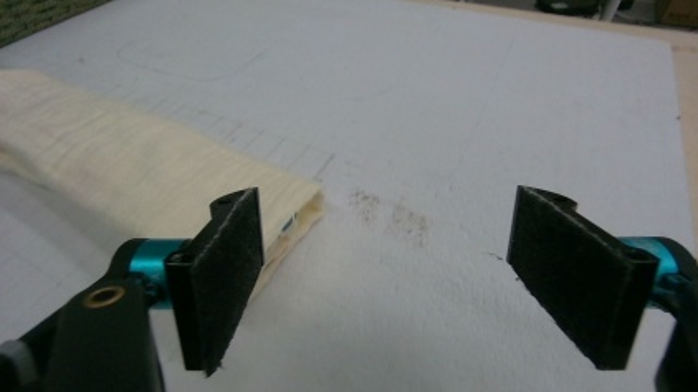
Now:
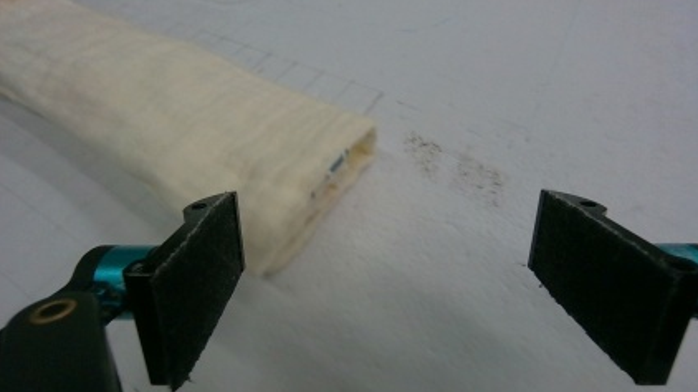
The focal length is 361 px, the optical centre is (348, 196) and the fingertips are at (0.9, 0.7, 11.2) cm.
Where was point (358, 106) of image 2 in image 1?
[312, 169]
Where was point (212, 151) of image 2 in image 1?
[192, 217]
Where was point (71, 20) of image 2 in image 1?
[81, 106]
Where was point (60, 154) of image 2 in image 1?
[62, 220]
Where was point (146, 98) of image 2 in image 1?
[141, 174]
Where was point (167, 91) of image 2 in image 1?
[158, 168]
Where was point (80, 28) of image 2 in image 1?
[88, 114]
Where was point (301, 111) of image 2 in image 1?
[262, 177]
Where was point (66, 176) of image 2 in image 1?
[67, 238]
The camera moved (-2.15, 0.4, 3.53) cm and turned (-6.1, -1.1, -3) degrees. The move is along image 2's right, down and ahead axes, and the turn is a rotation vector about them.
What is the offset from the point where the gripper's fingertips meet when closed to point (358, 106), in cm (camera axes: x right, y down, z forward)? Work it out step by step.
Match in image 1: (312, 169)
Lens distortion: small
Without the rotation = (312, 169) rotated by (6.1, 1.1, 3) degrees = (321, 128)
Shift in x = 321 - 358 = -37 px
Pixels from centre = 321 - 348 = -27 px
Depth = (focal length · move right - pixels from centre · move ahead) / shift = (361 · (-2.15) - (-27) · 3.53) / (-37) = (-776.15 - (-95.31)) / (-37) = -680.84 / (-37) = 18.4 cm
Right of the camera = (x - centre x) · depth / focal length = (358 - 348) · 18.4 / 361 = 0.5 cm
Down from the camera = (y - centre y) · depth / focal length = (106 - 196) · 18.4 / 361 = -4.6 cm
From the fingertips = (right, down, depth) - fingertips = (0.5, -4.6, 18.4) - (0.9, 0.7, 11.2) = (-0.4, -5.3, 7.2) cm
Between the fingers? no
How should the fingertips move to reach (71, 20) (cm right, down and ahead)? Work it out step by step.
Match in image 1: (81, 106)
Lens distortion: small
Without the rotation = (81, 106) rotated by (6.1, 1.1, 3) degrees = (89, 51)
Shift in y = 51 - 20 = 31 px
Pixels from centre = 51 - 196 = -145 px
Depth = (focal length · move down - pixels from centre · move ahead) / shift = (361 · 0.4 - (-145) · 3.53) / 31 = (144.4 - (-511.85)) / 31 = 656.25 / 31 = 21.2 cm
Right of the camera = (x - centre x) · depth / focal length = (71 - 348) · 21.2 / 361 = -16.3 cm
Down from the camera = (y - centre y) · depth / focal length = (20 - 196) · 21.2 / 361 = -10.3 cm
From the fingertips = (right, down, depth) - fingertips = (-16.3, -10.3, 21.2) - (0.9, 0.7, 11.2) = (-17.2, -11.0, 10.0) cm
Between the fingers? no
